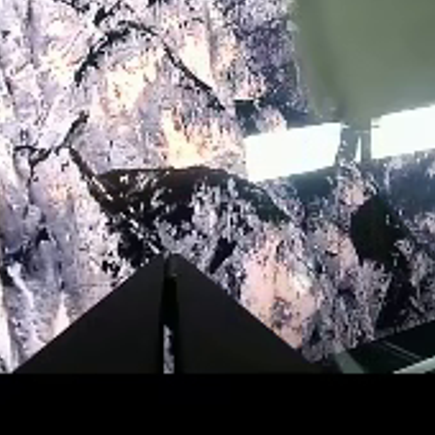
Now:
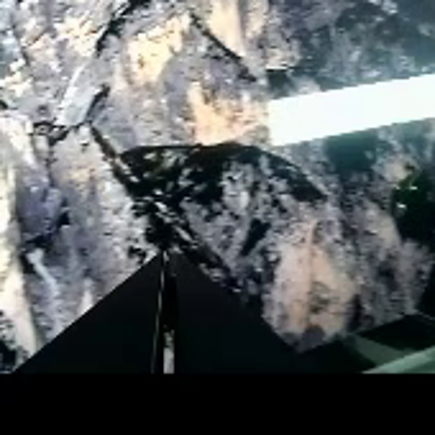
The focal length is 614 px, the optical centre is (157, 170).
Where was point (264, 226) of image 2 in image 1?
[231, 244]
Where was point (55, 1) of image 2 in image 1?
[38, 34]
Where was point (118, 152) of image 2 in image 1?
[95, 173]
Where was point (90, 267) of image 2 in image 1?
[66, 280]
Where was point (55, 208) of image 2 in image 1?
[34, 224]
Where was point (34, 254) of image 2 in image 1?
[13, 268]
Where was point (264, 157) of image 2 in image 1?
[232, 180]
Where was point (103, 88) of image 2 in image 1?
[81, 115]
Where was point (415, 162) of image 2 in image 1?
[374, 188]
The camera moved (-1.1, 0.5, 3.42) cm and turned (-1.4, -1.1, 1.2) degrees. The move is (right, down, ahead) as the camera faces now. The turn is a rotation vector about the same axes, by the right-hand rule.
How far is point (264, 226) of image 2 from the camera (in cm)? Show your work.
Match in image 1: (231, 244)
Lens distortion: small
Without the rotation = (231, 244) rotated by (1.4, 1.1, -1.2) degrees = (244, 227)
Parallax in x = 244 − 264 = -20 px
Pixels from centre = 244 − 157 = 87 px
Depth = (focal length × move right − pixels from centre × move ahead) / parallax = (614 × (-1.1) − 87 × 3.42) / (-20) = (-675.4 − 297.54) / (-20) = -972.94 / (-20) = 48.6 cm
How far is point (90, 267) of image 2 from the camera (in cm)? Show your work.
Match in image 1: (66, 280)
Lens distortion: small
Without the rotation = (66, 280) rotated by (1.4, 1.1, -1.2) degrees = (81, 266)
Parallax in x = 81 − 90 = -9 px, too small to triangulate
Depth by eye ≈ 43.1 cm
